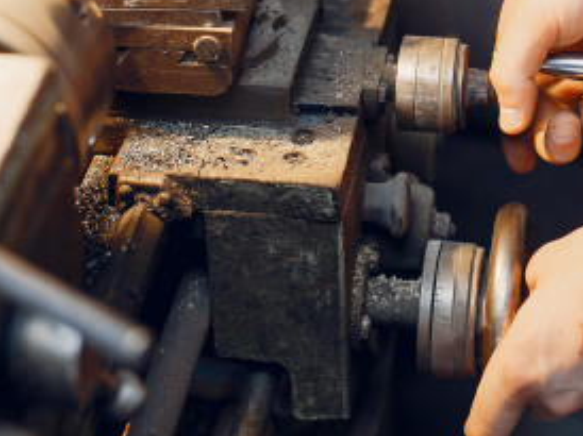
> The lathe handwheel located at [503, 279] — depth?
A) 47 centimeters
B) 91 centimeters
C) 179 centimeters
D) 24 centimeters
B)
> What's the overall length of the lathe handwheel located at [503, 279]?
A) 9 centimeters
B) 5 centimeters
A)
